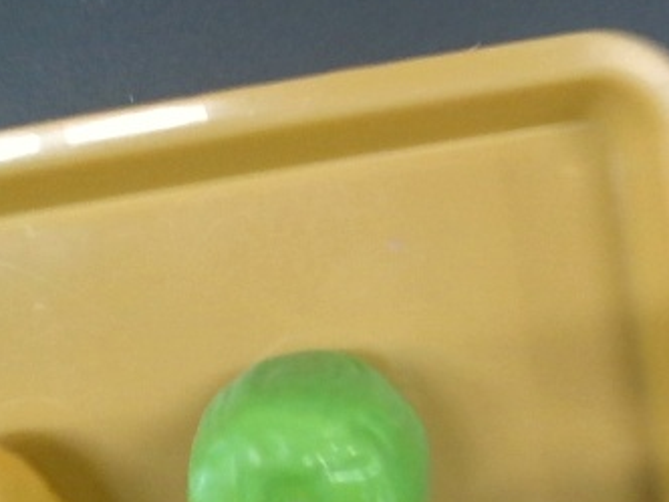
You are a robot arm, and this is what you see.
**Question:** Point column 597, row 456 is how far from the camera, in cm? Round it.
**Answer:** 26

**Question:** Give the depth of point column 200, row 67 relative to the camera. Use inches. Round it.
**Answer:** 11

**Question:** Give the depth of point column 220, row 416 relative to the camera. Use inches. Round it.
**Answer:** 9

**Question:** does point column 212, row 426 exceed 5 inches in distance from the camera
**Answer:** Yes.

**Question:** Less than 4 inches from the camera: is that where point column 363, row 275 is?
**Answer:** No.

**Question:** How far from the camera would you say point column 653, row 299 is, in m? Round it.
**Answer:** 0.26

